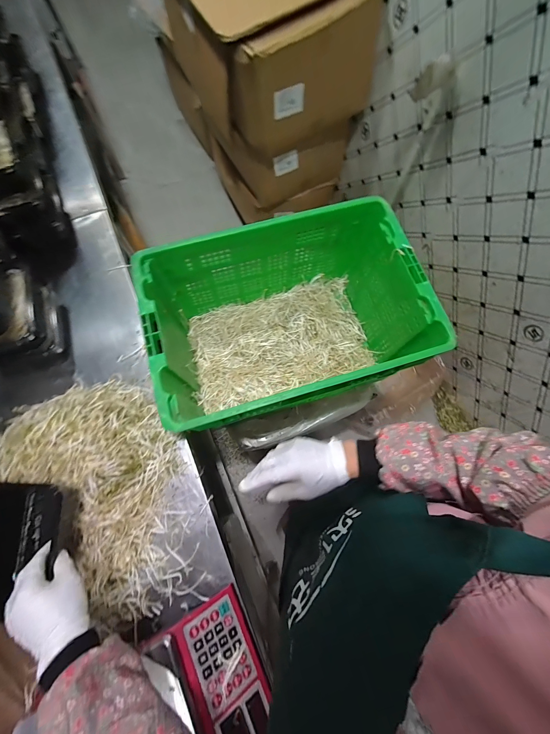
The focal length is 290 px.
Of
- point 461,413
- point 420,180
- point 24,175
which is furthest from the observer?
point 461,413

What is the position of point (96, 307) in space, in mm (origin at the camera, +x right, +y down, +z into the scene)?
(-421, -140, 680)

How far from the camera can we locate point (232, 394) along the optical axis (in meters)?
0.744

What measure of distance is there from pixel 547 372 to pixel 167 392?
3.790 ft

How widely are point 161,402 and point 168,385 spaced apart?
4.0 cm

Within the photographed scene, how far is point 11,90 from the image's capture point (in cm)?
72.0

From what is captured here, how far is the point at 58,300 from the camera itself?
0.668 m

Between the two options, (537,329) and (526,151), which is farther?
(537,329)

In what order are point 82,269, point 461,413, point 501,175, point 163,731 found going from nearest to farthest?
point 163,731, point 82,269, point 501,175, point 461,413

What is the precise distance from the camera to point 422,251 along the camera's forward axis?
1.178m

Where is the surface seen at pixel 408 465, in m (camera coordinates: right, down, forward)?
(0.170, 0.125, 0.369)

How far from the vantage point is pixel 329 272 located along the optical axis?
2.851ft

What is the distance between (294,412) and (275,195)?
102.7 cm

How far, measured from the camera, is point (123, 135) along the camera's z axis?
196.1 centimetres

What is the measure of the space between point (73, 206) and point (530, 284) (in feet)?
4.304

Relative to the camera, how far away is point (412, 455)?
14.65 inches

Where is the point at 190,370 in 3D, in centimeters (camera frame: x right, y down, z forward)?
(-20.9, 0.9, 71.4)

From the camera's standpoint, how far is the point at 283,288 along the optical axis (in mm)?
894

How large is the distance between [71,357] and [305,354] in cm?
56.4

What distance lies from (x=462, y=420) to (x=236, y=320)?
120.5 centimetres

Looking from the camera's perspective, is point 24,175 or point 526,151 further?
point 526,151

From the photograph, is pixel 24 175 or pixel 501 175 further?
pixel 501 175

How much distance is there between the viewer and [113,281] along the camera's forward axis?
2.300 ft
